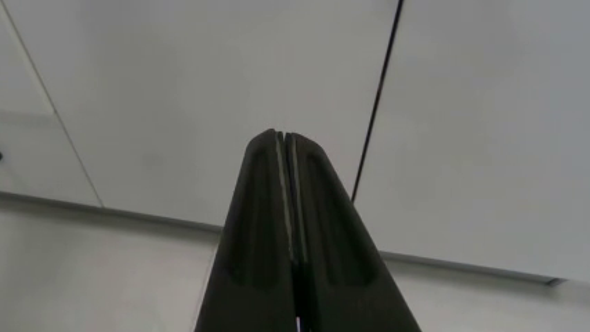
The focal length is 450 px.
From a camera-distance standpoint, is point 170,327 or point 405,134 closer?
point 405,134

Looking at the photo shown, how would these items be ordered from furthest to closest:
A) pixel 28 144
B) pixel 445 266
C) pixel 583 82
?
1. pixel 445 266
2. pixel 28 144
3. pixel 583 82

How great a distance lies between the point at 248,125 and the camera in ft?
1.733

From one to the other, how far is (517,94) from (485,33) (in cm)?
8.2

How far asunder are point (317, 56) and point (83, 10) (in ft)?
0.779

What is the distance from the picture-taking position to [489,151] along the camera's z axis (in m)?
0.518

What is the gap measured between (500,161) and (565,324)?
40.5 cm

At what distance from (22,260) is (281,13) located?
0.647 metres

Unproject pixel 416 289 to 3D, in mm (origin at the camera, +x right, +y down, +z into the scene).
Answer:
(203, 208, 777)

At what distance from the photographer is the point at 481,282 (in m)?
0.796

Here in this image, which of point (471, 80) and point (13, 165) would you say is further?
point (13, 165)

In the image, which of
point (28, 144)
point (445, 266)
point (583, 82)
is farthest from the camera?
point (445, 266)

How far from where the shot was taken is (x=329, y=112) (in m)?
0.502

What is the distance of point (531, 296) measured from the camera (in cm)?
78.8

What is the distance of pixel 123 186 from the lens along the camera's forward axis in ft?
2.136

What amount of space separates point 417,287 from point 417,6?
52.5 cm

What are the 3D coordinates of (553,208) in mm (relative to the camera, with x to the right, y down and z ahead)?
(318, 52, 584)

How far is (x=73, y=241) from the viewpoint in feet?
2.535

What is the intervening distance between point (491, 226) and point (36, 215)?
0.769 meters

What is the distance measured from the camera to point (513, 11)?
38.7 cm

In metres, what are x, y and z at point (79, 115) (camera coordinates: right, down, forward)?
(-0.273, -0.064, 0.542)

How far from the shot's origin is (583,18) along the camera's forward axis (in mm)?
386

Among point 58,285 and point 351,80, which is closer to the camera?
point 351,80
